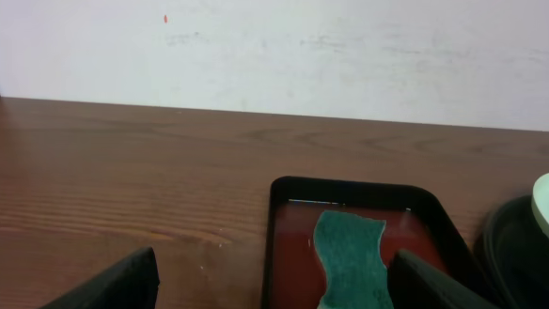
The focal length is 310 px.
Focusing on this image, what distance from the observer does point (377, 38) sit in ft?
1.795

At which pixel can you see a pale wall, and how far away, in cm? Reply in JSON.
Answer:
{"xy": [272, 43], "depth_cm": 55.1}

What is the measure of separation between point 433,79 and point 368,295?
49.3cm

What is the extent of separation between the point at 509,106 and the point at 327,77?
1.252 ft

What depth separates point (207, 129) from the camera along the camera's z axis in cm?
54.3

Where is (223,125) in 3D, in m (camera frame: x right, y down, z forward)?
(-0.094, -0.053, 0.562)

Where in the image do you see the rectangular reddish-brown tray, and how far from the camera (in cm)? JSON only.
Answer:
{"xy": [294, 240], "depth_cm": 31.9}

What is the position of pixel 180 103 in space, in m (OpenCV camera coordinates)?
(-0.189, -0.103, 0.617)

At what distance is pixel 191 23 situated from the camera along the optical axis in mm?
539

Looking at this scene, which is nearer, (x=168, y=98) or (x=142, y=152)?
(x=142, y=152)

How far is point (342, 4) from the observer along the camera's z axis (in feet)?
1.696

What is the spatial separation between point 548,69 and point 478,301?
2.406ft

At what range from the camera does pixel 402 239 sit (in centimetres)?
32.7

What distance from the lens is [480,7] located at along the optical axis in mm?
523

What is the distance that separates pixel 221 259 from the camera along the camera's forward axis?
0.300m

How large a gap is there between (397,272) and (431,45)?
577 millimetres

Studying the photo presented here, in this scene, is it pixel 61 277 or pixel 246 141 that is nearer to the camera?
pixel 61 277

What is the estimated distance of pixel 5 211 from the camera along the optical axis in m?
0.337

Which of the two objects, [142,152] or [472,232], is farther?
[142,152]
